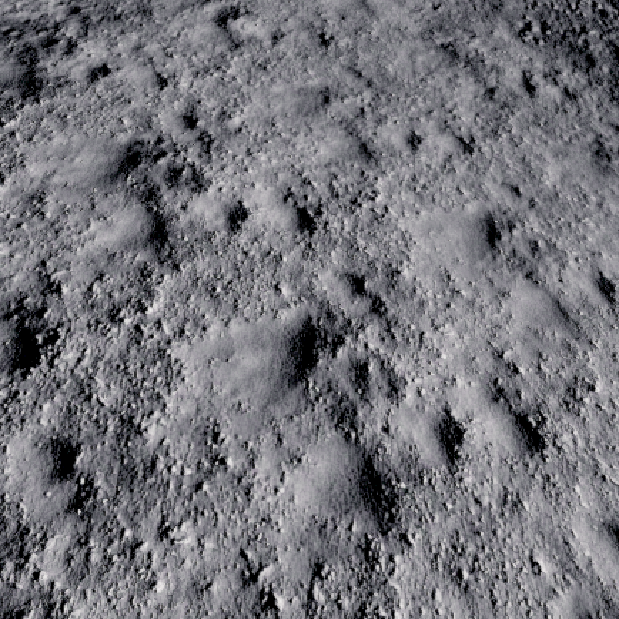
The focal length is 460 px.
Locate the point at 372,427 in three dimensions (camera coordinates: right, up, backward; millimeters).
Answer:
(695, -1335, -5140)

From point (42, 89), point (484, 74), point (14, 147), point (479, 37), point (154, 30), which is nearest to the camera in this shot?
point (14, 147)

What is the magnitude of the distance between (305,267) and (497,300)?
2818mm

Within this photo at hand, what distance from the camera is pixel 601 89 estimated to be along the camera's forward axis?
11.7m

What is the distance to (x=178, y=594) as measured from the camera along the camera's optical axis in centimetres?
377

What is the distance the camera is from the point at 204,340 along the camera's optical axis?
532cm

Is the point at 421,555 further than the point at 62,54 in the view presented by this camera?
No

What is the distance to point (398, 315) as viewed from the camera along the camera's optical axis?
6.21 m

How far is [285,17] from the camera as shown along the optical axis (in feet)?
35.0

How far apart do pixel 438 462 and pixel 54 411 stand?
410 cm

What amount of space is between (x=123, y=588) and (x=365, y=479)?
248 cm

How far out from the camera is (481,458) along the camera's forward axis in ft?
17.1

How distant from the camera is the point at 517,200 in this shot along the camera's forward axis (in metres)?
8.39

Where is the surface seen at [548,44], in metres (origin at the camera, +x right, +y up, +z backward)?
(6.08, 6.77, -12.48)

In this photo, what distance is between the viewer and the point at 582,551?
4.84m

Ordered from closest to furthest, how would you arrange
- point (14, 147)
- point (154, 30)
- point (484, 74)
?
point (14, 147)
point (154, 30)
point (484, 74)

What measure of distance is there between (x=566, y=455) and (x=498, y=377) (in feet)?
3.74

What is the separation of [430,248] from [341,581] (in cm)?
480

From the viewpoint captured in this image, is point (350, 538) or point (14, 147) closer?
point (350, 538)

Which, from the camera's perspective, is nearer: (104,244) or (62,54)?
(104,244)

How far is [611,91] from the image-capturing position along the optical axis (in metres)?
11.7

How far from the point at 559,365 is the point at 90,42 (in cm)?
972

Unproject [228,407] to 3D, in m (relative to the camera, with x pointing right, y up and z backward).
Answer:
(-0.89, -1.08, -4.89)
